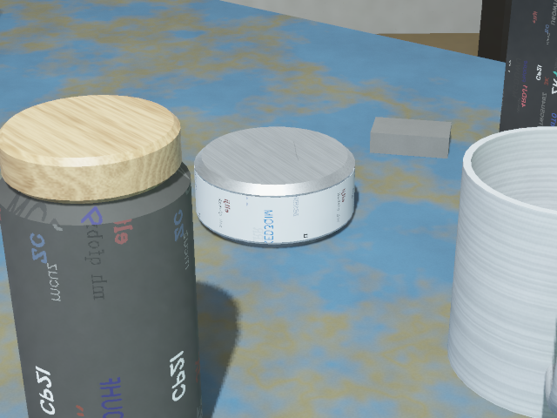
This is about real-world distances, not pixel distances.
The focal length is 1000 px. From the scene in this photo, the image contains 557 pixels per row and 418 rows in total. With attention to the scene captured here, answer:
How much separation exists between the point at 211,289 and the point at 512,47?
18.4 cm

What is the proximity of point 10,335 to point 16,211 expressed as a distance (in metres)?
0.147

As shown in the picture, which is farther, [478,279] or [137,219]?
[478,279]

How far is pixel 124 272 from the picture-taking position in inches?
12.14

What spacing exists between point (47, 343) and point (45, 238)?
0.040 meters

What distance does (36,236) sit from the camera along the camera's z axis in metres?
0.303

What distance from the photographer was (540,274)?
0.358 m

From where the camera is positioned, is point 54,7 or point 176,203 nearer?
point 176,203

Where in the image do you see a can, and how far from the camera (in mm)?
(274, 186), 491 mm

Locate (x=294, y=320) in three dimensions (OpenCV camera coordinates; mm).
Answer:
(7, 50, 446)

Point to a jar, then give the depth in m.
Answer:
(101, 259), 0.304 m

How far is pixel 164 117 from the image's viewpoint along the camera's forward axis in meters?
0.322

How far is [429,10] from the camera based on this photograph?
3.511 m

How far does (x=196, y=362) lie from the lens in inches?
13.81

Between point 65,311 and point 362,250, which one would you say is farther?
point 362,250

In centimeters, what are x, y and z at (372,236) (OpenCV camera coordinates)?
(4.9, 1.4, 51.7)

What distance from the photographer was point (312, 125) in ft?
2.151

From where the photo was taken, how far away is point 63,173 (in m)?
0.294

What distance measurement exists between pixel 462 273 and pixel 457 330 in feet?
0.087
